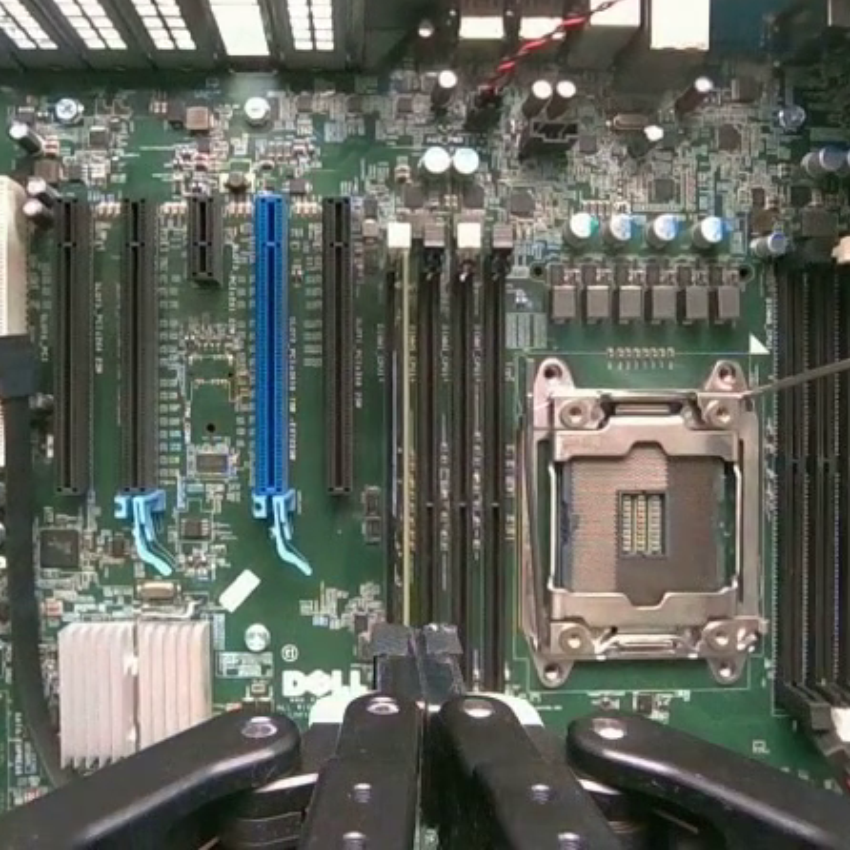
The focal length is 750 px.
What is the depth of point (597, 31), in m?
0.213
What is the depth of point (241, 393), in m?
0.235
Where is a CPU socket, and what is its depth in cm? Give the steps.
Location: (643, 479)
Opposite edges: (639, 392), (642, 659)
Apparent span = sqrt((642 - 639)**2 + (659 - 392)**2) = 267 px
Real span ~ 8.3 cm
Distance = focal length * real span / apparent span = 750 * 8.3 / 267 = 23.3 cm
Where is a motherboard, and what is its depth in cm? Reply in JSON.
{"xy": [404, 349], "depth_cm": 21.1}
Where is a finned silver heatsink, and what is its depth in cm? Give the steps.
Location: (134, 677)
Opposite edges: (59, 694), (210, 689)
Apparent span = sqrt((210 - 59)**2 + (694 - 689)**2) = 151 px
Real span ~ 4.4 cm
Distance = focal length * real span / apparent span = 750 * 4.4 / 151 = 21.9 cm
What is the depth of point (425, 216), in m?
0.232
